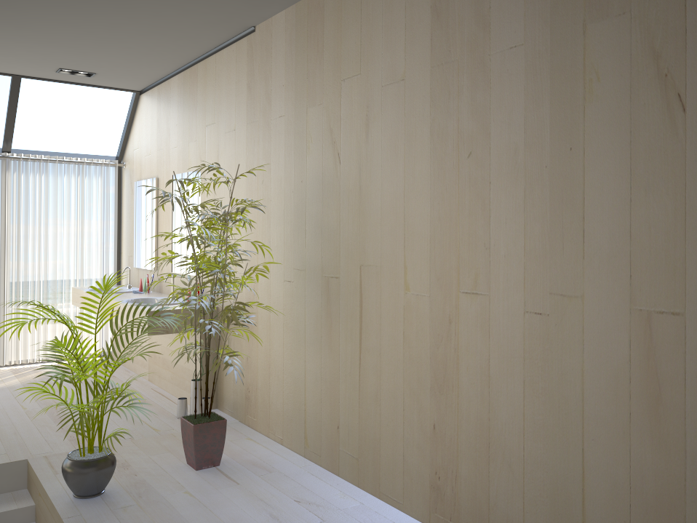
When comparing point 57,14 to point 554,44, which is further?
point 57,14

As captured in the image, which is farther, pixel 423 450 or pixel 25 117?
pixel 25 117

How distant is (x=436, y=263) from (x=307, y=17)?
6.00 feet

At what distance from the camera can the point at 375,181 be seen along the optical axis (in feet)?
10.8

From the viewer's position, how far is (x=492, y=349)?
8.71 feet

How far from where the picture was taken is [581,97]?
2.27m

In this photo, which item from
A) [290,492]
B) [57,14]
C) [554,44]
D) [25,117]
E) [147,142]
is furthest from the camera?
[25,117]

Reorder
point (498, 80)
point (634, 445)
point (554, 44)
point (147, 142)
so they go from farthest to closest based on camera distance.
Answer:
point (147, 142), point (498, 80), point (554, 44), point (634, 445)

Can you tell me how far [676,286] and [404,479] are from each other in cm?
166

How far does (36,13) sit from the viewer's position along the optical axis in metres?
4.13

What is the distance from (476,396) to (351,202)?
125 centimetres

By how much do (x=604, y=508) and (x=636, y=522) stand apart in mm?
117

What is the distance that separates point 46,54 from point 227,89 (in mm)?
1596

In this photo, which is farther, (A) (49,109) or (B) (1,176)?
(A) (49,109)

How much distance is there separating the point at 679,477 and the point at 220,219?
252 centimetres

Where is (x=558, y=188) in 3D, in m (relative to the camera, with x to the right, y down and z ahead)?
(0.78, -0.27, 2.37)

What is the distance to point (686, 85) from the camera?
197cm

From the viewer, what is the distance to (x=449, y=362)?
287 cm

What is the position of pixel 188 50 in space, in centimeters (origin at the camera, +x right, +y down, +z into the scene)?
(-125, -164, 495)

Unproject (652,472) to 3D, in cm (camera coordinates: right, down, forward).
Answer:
(98, 68, 211)

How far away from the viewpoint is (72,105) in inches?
623

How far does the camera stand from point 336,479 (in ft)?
11.7

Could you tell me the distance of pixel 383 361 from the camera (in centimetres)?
326
